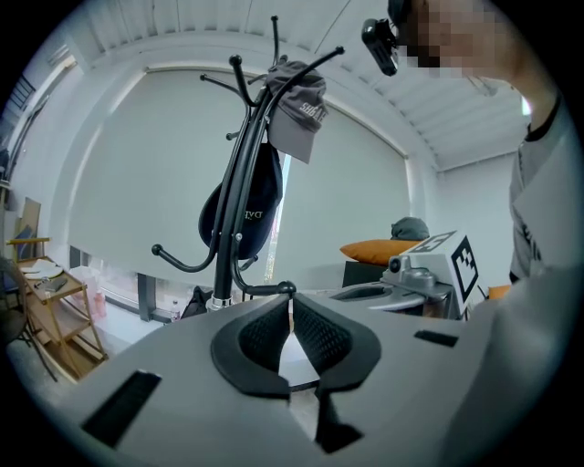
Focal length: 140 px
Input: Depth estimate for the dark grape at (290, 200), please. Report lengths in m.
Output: I can't see the dark grape here.
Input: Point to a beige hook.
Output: I don't see a beige hook.
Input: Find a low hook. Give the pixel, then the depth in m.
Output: (265, 290), 0.156 meters
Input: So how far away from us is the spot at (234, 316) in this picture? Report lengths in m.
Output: Looks like 0.070 meters.
